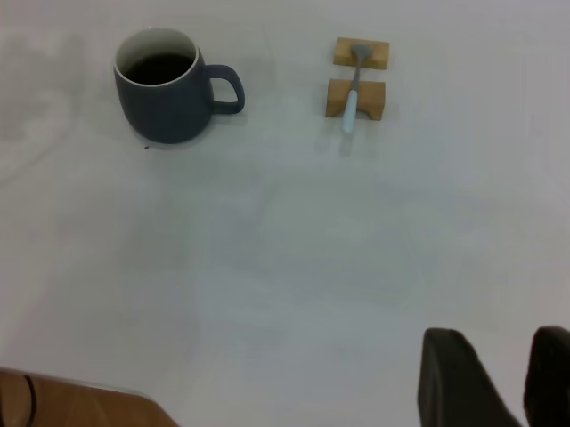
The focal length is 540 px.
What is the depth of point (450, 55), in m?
0.629
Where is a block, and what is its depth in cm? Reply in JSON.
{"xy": [345, 57], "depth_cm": 61.1}
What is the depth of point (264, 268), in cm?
49.4
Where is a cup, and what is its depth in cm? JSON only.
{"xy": [149, 97], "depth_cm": 50.8}
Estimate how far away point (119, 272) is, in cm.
49.2
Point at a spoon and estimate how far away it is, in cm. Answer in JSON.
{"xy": [361, 49], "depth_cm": 61.1}
